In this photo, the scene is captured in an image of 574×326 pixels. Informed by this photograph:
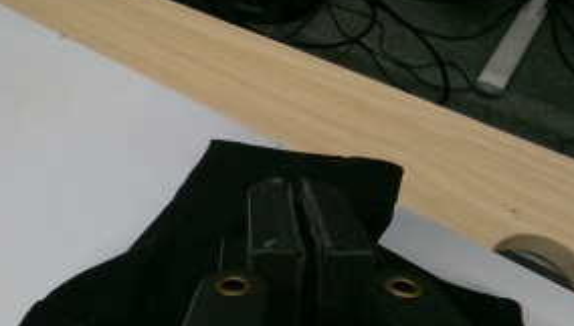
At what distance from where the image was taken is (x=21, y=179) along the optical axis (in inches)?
9.68

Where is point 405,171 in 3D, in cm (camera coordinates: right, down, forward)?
(7.0, 0.5, 27.2)

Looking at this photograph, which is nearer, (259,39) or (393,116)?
(393,116)

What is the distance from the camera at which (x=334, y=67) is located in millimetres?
328

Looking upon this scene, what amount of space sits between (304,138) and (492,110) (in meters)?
1.039

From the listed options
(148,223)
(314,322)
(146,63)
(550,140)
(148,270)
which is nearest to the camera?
(314,322)

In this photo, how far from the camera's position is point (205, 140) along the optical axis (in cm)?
26.0

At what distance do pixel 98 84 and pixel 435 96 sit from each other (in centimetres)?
107.5

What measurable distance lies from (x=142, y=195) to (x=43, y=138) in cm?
8.5

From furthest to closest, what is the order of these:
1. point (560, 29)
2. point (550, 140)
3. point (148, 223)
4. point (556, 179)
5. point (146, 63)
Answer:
1. point (560, 29)
2. point (550, 140)
3. point (146, 63)
4. point (556, 179)
5. point (148, 223)

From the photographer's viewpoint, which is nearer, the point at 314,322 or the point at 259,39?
the point at 314,322

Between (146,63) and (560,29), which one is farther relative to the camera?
(560,29)

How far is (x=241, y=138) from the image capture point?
0.261 meters

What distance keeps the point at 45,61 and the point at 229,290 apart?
1.012 feet

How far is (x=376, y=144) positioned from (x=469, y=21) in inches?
50.98

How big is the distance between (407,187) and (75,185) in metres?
0.192

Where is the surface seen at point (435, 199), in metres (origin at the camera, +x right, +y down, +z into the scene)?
(0.084, 0.021, 0.259)

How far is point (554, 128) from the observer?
1.139m

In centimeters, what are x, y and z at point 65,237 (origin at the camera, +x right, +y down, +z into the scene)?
(-11.8, 4.0, 22.2)

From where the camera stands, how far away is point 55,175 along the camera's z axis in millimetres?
247

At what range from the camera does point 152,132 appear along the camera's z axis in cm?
26.6

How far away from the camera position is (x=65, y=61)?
1.013 ft

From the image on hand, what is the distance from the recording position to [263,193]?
0.103m
